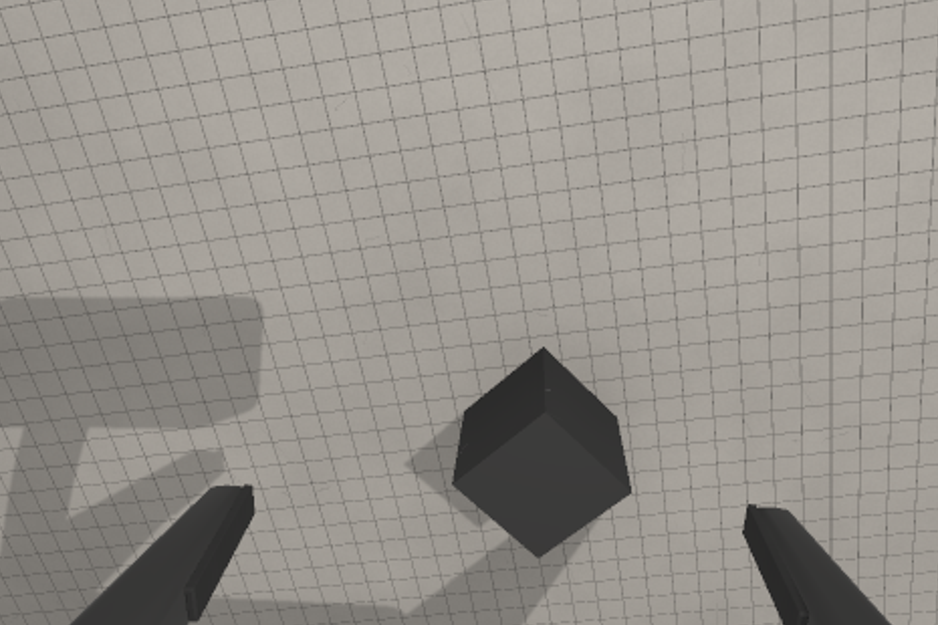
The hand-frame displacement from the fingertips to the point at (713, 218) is 5.4 cm to the right, 5.1 cm up and 4.7 cm forward.
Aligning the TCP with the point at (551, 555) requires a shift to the right.
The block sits 16.2 cm from the camera.
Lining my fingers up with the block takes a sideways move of 1.0 cm to the right.
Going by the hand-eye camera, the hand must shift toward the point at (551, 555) down.
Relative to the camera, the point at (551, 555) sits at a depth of 21.3 cm.
